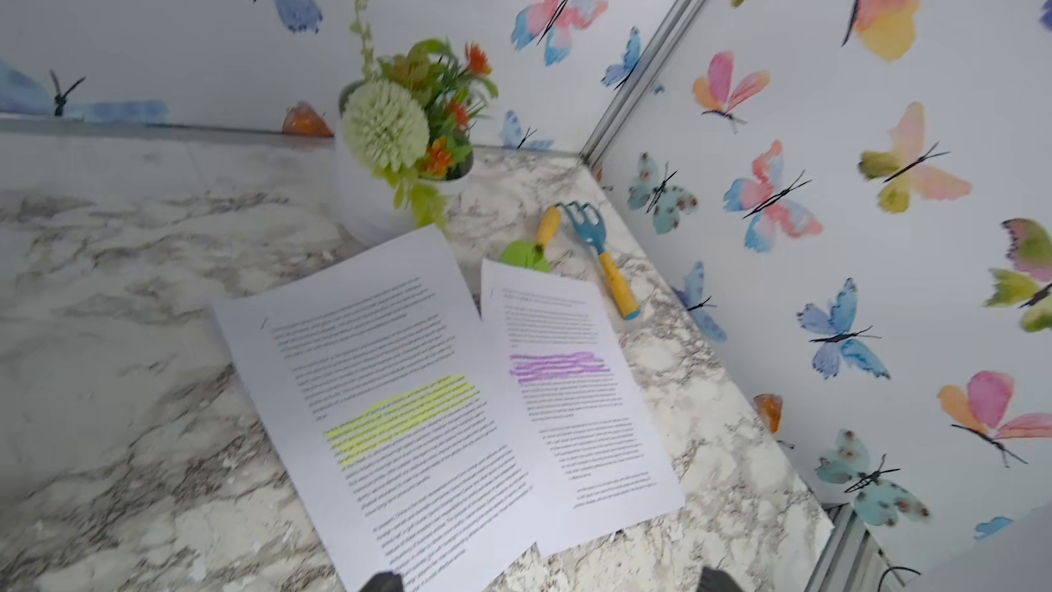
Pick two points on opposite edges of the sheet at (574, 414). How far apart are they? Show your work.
True size: about 29.9 cm
Opposite edges: (524, 269), (615, 531)
Apparent size = sqrt((615 - 524)^2 + (531 - 269)^2) = 277 px
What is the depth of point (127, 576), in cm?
25.6
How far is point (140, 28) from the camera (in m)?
0.375
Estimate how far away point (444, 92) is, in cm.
38.2
